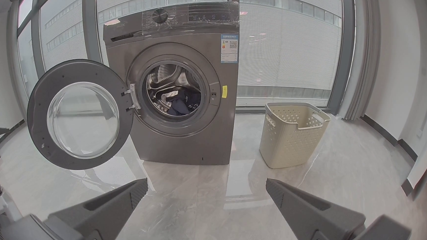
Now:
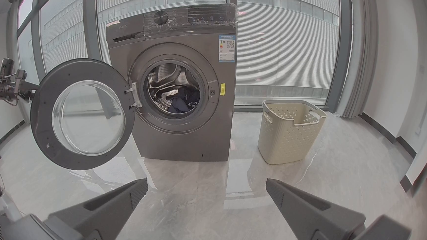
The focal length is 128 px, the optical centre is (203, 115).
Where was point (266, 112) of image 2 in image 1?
[269, 115]
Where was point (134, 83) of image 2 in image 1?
[132, 85]
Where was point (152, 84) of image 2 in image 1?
[152, 85]
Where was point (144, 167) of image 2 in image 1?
[143, 169]
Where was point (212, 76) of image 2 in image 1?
[213, 78]
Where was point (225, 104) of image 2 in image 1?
[227, 107]
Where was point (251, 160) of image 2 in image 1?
[252, 163]
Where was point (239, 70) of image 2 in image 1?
[240, 71]
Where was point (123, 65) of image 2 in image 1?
[121, 65]
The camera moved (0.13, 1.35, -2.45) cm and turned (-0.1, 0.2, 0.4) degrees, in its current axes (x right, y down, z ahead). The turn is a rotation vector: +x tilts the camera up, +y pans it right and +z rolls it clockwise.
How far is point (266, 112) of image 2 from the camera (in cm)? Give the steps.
Same point in image 1: (269, 115)
Lens distortion: too large to triangulate
Depth by eye ≈ 69.1 cm
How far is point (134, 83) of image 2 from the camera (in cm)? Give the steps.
Same point in image 1: (132, 85)
Lens distortion: too large to triangulate
Depth by eye ≈ 57.0 cm
